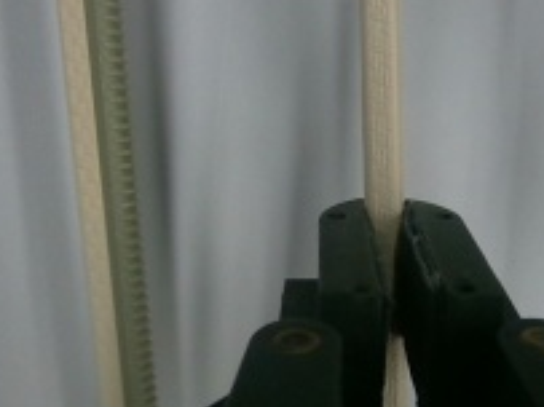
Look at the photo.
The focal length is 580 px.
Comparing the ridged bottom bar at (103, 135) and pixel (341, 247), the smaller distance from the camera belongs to pixel (341, 247).
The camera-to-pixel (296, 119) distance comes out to 15 centimeters.
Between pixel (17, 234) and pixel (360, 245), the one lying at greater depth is pixel (17, 234).
